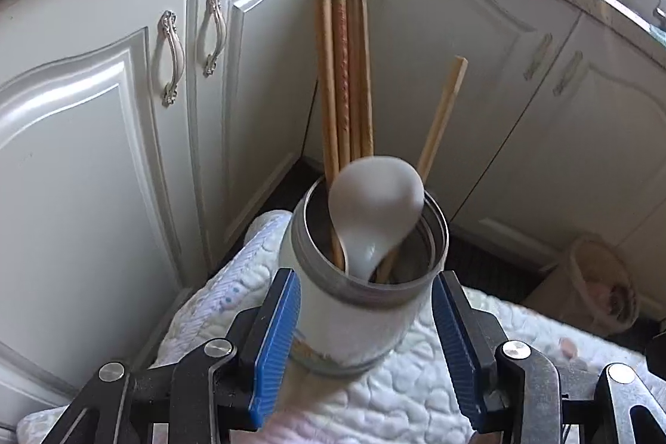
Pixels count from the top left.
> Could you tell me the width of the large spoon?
2.3 inches
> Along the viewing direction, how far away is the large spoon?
7.8 inches
